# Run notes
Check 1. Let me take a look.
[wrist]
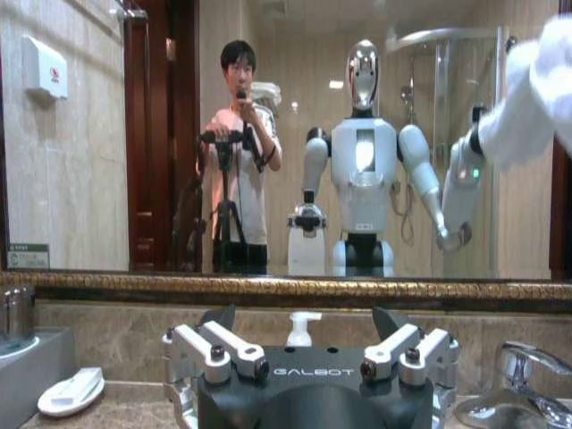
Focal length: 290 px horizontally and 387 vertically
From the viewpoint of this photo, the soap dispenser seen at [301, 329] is 46 centimeters away.
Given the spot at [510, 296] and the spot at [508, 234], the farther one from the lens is the spot at [508, 234].
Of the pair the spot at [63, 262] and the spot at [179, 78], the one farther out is the spot at [179, 78].
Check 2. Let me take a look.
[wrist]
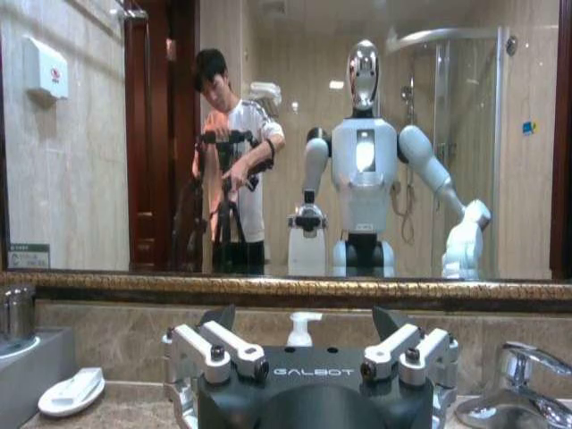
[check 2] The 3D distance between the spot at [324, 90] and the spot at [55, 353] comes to 190 centimeters.
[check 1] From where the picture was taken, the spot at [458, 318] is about 56 centimeters away.
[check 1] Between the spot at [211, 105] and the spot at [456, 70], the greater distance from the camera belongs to the spot at [456, 70].
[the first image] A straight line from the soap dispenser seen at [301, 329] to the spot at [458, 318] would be 33 centimeters long.
